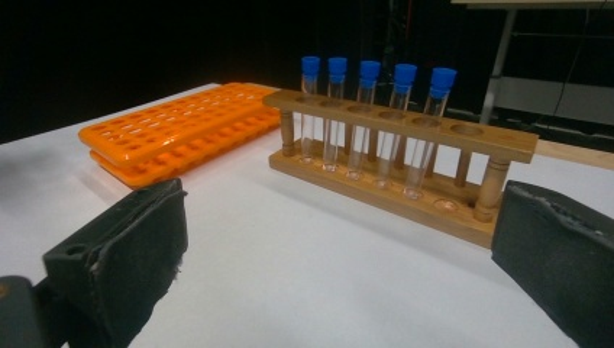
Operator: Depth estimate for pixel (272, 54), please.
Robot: Seen from the camera, pixel (272, 54) lies at a depth of 167.8 cm.
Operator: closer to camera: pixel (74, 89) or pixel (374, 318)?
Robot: Measured from the camera, the closer of pixel (74, 89) and pixel (374, 318) is pixel (374, 318).
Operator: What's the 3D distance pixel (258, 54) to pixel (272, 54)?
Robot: The segment joining pixel (258, 54) and pixel (272, 54) has a length of 8.0 cm.
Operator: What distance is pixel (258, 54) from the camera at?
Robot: Pixel (258, 54) sits 169.0 cm from the camera.
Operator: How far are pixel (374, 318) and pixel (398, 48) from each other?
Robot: As the crow flies, pixel (374, 318) to pixel (398, 48) is 215.9 cm.
